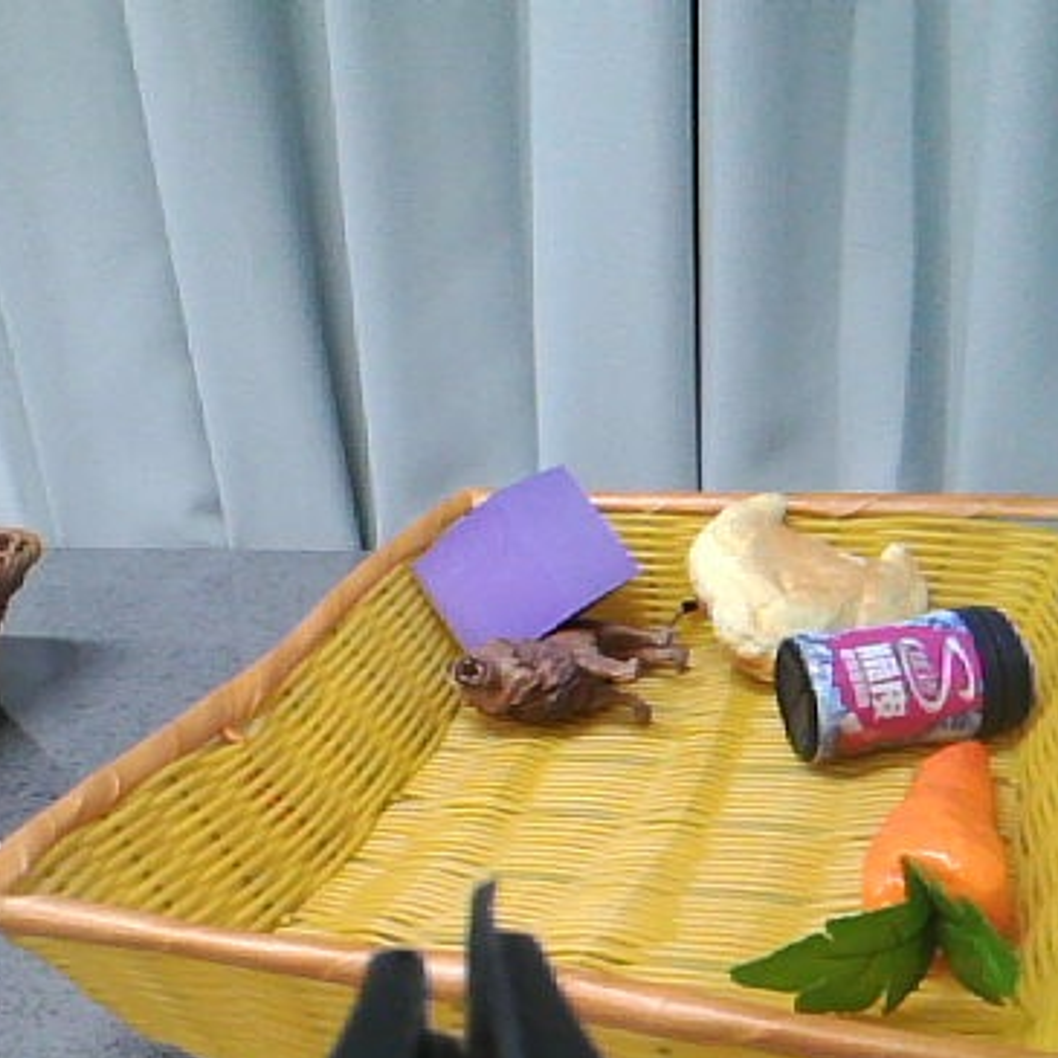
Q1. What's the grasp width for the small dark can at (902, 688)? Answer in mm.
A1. 44 mm.

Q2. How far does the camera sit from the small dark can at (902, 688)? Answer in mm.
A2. 506 mm.

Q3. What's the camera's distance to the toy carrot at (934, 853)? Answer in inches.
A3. 15.1 in.

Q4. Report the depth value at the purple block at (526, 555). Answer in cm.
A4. 58.7 cm.

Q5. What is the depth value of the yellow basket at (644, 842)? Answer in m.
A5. 0.490 m.

